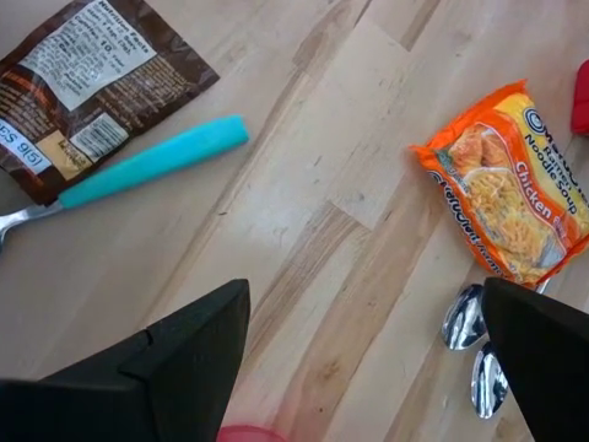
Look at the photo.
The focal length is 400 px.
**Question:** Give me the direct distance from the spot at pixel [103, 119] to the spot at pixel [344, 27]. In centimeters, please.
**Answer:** 16.7

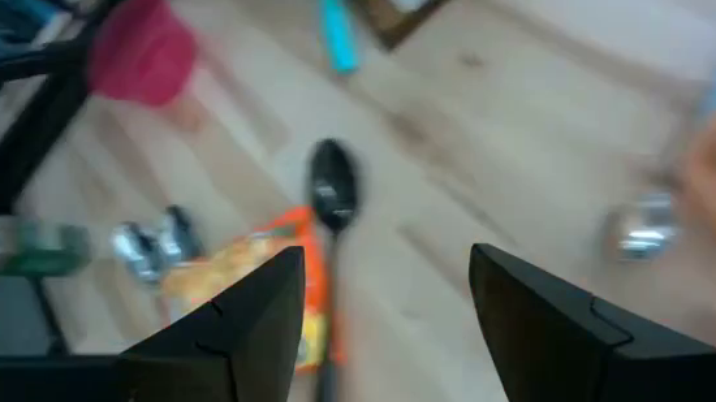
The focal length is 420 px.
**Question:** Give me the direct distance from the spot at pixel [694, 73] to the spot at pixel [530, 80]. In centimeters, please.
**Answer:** 8.9

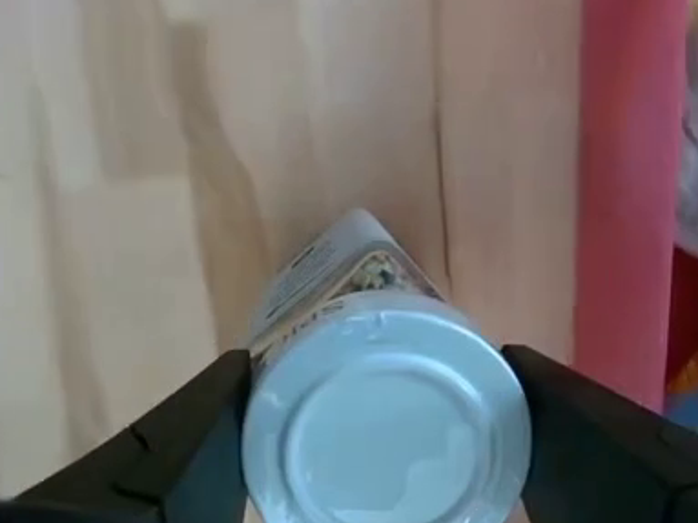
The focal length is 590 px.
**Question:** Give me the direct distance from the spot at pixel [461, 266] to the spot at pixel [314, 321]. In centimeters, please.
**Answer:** 12.1

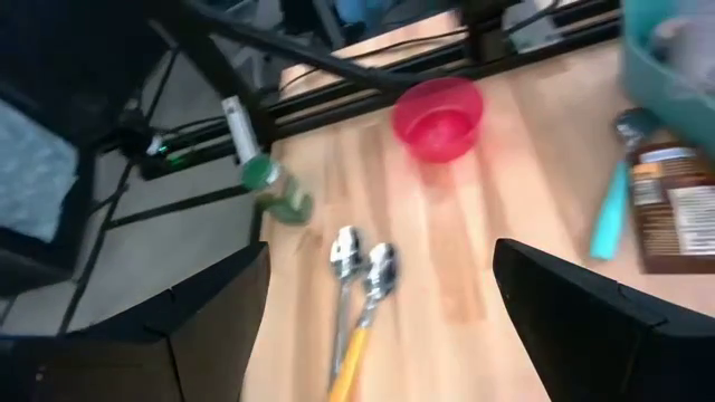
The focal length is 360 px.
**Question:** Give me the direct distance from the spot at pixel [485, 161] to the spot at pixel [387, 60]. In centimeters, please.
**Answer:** 26.9

